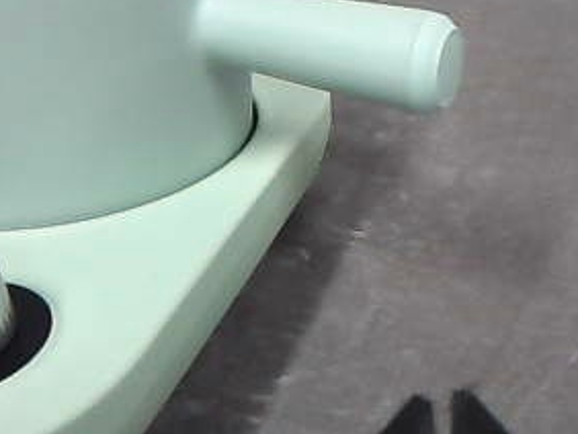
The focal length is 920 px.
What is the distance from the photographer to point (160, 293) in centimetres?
27.7

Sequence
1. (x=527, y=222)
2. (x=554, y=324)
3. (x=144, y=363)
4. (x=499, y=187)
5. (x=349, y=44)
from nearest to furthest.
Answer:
(x=144, y=363)
(x=349, y=44)
(x=554, y=324)
(x=527, y=222)
(x=499, y=187)

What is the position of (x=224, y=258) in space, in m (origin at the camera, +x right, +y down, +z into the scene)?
(-0.020, 0.013, 0.302)

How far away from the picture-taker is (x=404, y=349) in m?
0.335

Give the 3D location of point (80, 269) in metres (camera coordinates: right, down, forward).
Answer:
(-0.061, 0.015, 0.289)

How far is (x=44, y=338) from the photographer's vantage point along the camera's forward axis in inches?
10.25

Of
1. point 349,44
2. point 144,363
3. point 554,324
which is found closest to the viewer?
point 144,363

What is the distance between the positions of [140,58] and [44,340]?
92 millimetres

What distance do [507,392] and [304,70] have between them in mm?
129

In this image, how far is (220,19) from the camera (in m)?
0.303

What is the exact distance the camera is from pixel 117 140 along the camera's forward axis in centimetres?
30.5

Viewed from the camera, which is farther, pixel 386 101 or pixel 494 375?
pixel 494 375

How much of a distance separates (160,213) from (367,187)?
145 mm

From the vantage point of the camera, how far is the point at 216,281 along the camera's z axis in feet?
0.972

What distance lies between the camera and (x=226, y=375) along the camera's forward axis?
0.328m

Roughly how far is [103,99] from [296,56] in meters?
0.060

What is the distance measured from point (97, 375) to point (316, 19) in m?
0.125

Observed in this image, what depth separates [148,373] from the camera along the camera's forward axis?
26.0 cm

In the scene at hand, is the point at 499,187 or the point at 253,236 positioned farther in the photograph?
the point at 499,187

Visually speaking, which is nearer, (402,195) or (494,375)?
(494,375)

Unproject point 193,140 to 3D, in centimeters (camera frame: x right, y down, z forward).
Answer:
(-3.2, -2.6, 32.5)

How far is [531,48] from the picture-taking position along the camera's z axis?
58.6cm

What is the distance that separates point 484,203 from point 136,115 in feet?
0.593
